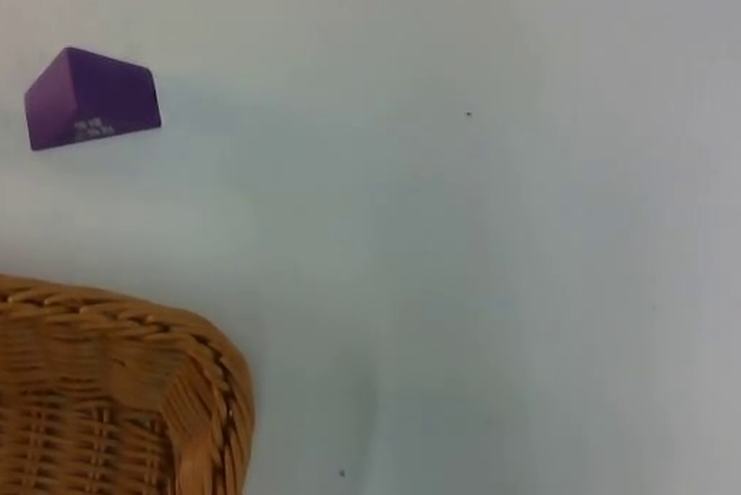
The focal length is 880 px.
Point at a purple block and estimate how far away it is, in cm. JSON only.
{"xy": [90, 97], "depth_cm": 37.0}
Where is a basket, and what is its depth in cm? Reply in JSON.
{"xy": [48, 437], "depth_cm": 36.4}
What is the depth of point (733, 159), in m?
0.383
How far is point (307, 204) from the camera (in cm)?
38.5
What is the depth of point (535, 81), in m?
0.394
